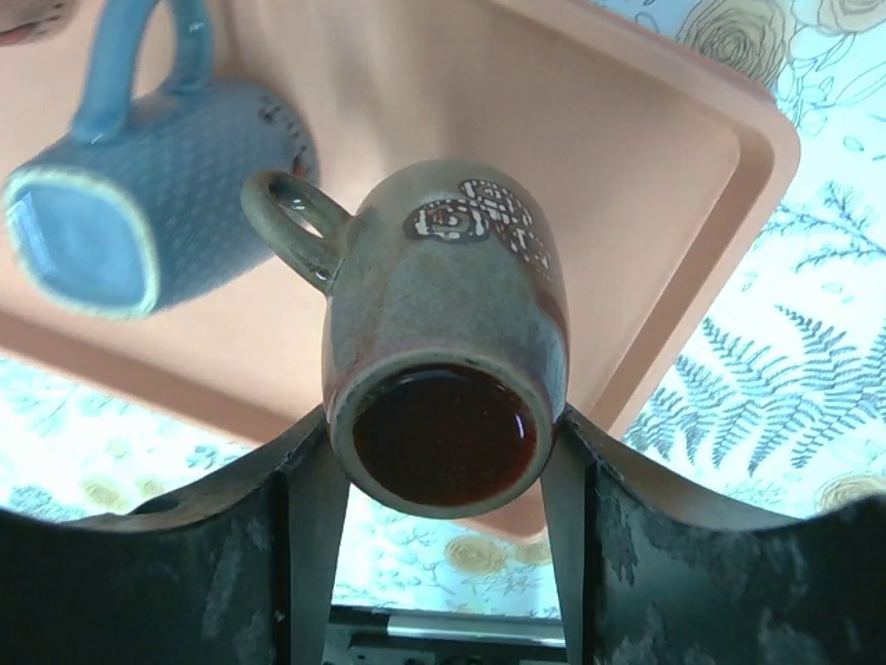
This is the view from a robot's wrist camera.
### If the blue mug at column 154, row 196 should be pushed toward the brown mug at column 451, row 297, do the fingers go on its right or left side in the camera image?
left

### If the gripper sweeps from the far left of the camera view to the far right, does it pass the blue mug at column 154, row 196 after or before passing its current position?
before

